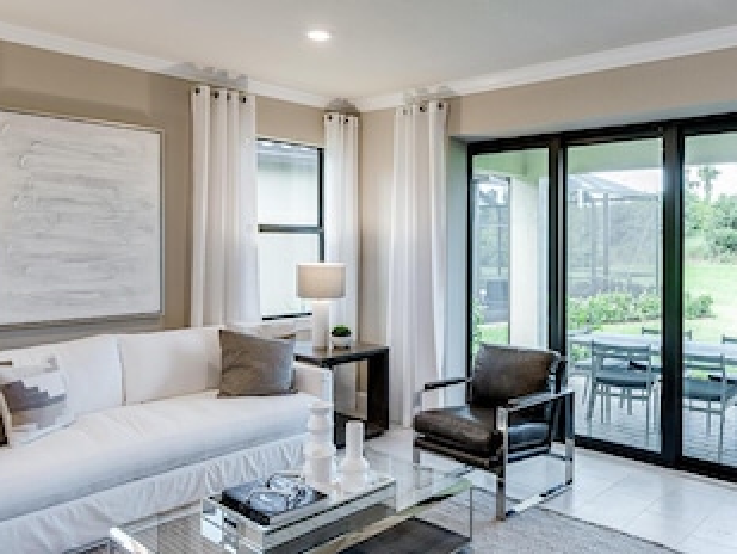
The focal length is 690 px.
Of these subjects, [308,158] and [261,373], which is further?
[308,158]

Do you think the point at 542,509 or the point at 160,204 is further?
the point at 160,204

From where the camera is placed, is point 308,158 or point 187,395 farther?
point 308,158

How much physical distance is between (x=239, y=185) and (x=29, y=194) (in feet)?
4.28

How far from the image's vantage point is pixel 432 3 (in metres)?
3.41

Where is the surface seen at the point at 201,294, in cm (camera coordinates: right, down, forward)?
(-110, 14, 475)

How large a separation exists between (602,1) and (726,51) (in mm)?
904

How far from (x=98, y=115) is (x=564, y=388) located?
130 inches

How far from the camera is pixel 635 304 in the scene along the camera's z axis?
4353 mm

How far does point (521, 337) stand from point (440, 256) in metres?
0.86

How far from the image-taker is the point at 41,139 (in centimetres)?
417

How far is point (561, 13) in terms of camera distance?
3467mm

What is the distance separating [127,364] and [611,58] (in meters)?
3.40

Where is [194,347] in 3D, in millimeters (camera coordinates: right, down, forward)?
(-1079, 457, 4418)

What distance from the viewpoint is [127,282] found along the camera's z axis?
4.50m

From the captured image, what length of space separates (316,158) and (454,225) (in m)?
1.32

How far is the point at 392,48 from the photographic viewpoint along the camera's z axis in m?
4.19

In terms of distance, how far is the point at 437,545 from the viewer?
3.03 metres

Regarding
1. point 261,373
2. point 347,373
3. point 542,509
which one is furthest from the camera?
point 347,373

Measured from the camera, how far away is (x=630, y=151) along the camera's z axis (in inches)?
173

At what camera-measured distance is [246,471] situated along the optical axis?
12.7 feet

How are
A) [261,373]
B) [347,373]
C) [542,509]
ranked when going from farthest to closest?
[347,373]
[261,373]
[542,509]

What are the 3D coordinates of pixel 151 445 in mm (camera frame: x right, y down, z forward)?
(-1062, 843, 3463)
